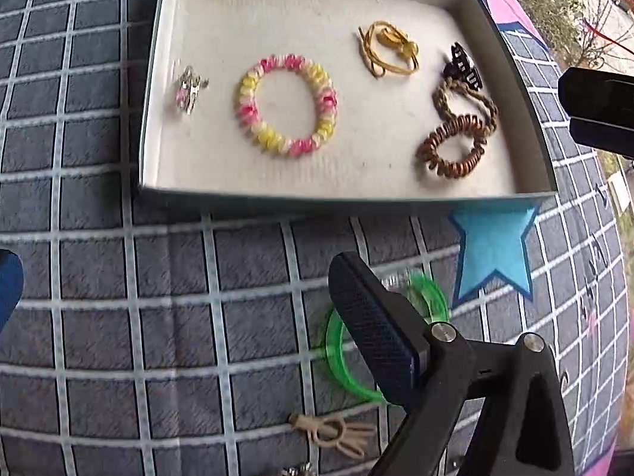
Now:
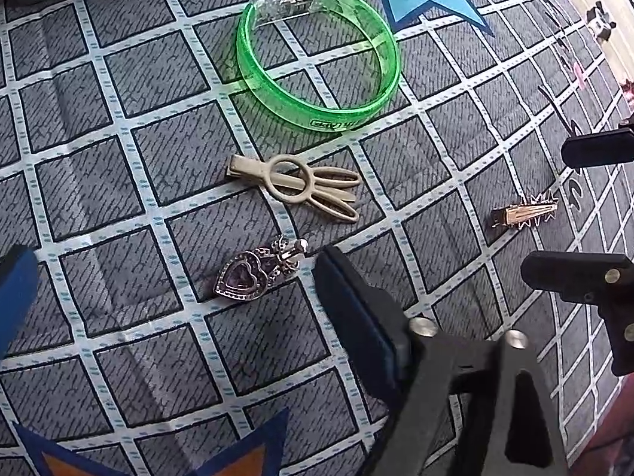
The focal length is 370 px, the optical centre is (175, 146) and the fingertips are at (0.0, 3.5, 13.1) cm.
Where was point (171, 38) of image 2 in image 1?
[281, 298]
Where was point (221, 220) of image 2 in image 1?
[273, 448]
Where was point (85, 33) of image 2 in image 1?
[209, 271]
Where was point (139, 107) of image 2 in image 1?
[240, 356]
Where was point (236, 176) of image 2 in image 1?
[294, 423]
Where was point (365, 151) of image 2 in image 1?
[388, 412]
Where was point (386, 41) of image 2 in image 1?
[442, 320]
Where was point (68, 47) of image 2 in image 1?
[191, 279]
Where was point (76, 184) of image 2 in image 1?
[176, 402]
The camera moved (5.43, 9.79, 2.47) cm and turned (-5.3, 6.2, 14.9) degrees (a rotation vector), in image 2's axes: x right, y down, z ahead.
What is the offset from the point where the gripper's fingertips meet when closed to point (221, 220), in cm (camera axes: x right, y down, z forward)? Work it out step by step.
Match in image 1: (273, 448)
Lens distortion: too large to triangulate
Depth ≈ 13.3 cm
Right of the camera = (x - centre x) · depth / focal length = (221 - 175) · 13.3 / 370 = 1.7 cm
Down from the camera = (y - centre y) · depth / focal length = (220 - 146) · 13.3 / 370 = 2.7 cm
From the fingertips = (right, down, depth) - fingertips = (1.7, 2.7, 13.3) - (0.0, 3.5, 13.1) = (1.7, -0.8, 0.2) cm
Between the fingers? yes
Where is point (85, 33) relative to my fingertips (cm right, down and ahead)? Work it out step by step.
Match in image 1: (209, 271)
Lens distortion: small
With the camera's turn undone = (209, 271) rotated by (5.3, -6.2, -14.9) degrees = (195, 226)
Shift in y = 226 - 33 = 193 px
Pixels from centre = 226 - 146 = 80 px
Depth = (focal length · move down - pixels from centre · move ahead) / shift = (370 · 9.79 - 80 · 2.47) / 193 = (3622.3 - 197.6) / 193 = 3424.7 / 193 = 17.7 cm
Right of the camera ≈ -4.5 cm
Down from the camera ≈ -5.7 cm
From the fingertips = (right, down, depth) - fingertips = (-4.5, -5.7, 17.7) - (0.0, 3.5, 13.1) = (-4.5, -9.2, 4.6) cm
Between the fingers? no
